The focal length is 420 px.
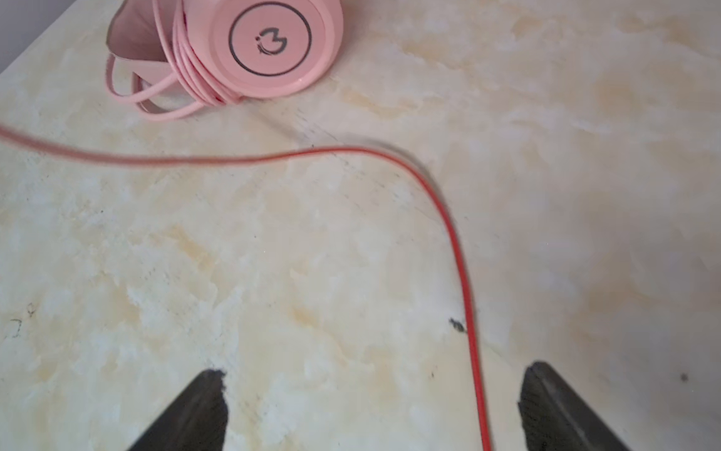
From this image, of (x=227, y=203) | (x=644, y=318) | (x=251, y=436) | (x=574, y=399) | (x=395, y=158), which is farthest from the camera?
(x=227, y=203)

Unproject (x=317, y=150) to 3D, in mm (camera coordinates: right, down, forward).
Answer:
(-29, -49, 281)

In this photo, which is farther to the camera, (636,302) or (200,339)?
(200,339)

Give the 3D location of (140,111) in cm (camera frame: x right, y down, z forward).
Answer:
(-17.6, -8.7, 33.4)

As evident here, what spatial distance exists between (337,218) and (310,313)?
5.3cm

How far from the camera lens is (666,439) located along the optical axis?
0.181 m

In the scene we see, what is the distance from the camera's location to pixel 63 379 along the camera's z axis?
0.288 m

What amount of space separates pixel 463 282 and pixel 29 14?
0.596 metres

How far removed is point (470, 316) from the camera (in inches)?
8.60

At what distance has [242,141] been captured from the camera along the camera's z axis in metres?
0.305

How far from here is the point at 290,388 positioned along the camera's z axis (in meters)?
0.238

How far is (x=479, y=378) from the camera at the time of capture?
0.209 m

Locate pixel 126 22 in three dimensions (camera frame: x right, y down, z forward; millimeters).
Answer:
(-197, -161, 337)

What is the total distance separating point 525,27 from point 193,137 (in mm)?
253

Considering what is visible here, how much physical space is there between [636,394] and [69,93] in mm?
485

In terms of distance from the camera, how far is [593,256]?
0.681 feet

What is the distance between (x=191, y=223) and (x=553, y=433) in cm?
26.1

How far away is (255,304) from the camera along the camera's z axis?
10.24 inches

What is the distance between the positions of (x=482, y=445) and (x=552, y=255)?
8.7 cm

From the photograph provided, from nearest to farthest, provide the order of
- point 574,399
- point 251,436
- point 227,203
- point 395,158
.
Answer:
point 574,399
point 251,436
point 395,158
point 227,203

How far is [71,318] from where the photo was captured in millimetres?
302

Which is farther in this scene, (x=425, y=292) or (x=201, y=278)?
(x=201, y=278)

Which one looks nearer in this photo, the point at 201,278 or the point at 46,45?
the point at 201,278
